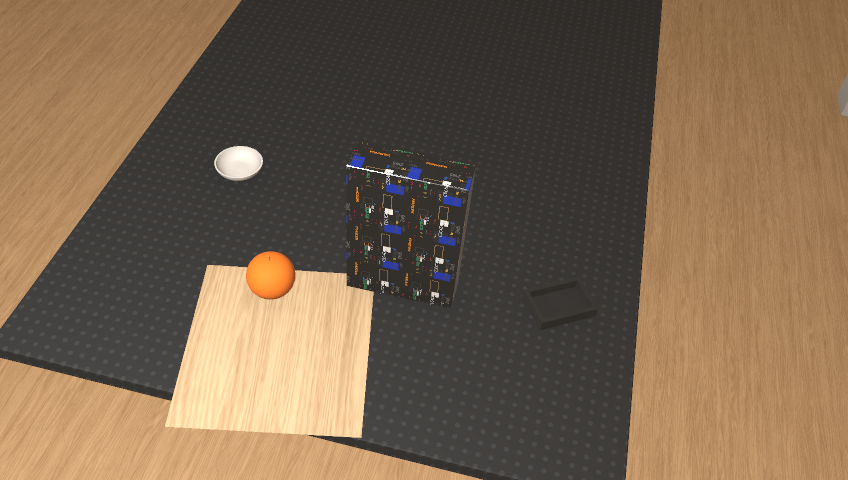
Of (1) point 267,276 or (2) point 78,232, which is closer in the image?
(1) point 267,276

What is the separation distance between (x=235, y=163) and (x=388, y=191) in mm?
480

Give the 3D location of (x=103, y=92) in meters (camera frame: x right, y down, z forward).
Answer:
(-1.072, -0.493, 2.785)

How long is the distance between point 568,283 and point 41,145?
6.199 ft

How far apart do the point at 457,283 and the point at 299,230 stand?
30.1 cm

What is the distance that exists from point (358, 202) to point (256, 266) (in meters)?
0.212

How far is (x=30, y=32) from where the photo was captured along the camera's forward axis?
2982 millimetres

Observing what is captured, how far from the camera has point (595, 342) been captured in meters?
1.362

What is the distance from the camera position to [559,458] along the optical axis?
121.5 cm

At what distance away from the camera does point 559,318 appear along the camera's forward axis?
4.478 feet

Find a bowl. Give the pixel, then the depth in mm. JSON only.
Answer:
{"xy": [238, 163], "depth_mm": 1584}

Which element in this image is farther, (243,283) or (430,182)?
(243,283)

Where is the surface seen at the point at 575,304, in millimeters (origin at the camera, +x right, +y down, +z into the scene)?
(256, 109, 1409)

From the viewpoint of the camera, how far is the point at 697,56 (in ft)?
10.406

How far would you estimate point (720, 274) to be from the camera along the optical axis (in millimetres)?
2423

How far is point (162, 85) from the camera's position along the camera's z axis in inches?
111.46

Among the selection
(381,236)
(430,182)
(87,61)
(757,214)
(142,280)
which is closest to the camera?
(430,182)

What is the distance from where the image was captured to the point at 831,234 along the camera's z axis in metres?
2.567
